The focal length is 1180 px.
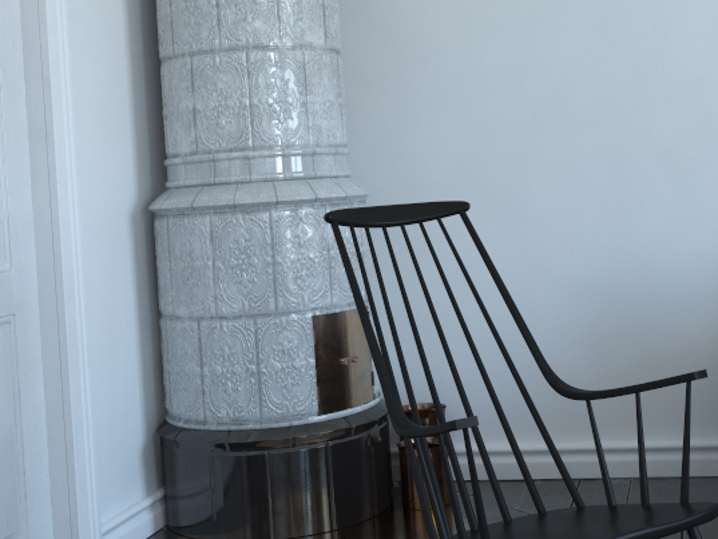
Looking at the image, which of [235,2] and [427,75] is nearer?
[235,2]

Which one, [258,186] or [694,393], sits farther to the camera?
[694,393]

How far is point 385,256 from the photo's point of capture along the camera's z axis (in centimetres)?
422

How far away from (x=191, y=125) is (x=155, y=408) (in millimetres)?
945

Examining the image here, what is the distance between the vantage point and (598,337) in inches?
159

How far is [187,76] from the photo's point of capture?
146 inches

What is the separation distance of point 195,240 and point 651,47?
5.42 ft

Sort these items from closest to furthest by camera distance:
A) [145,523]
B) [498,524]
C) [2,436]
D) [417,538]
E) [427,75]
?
[498,524] → [2,436] → [417,538] → [145,523] → [427,75]

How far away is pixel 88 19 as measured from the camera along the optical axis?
3.60 m

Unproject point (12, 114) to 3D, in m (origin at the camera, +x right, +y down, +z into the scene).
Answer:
(-0.95, -0.43, 3.29)

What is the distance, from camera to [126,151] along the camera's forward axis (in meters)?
3.81

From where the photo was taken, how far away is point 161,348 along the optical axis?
401 cm

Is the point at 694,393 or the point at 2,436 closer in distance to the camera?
the point at 2,436

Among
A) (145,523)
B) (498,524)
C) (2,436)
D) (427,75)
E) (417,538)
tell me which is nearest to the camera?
(498,524)

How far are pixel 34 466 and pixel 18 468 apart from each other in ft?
0.22

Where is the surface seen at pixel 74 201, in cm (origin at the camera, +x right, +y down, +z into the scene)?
(-81, -20, 343)

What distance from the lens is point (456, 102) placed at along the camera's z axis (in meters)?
4.10

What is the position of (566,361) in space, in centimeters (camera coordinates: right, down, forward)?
(72, 32, 408)

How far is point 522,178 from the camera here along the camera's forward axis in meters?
4.07

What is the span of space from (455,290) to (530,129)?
0.63 metres

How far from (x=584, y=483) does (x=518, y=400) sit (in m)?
0.36

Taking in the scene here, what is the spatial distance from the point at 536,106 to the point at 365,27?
2.24 feet

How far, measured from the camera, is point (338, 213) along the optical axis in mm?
2649
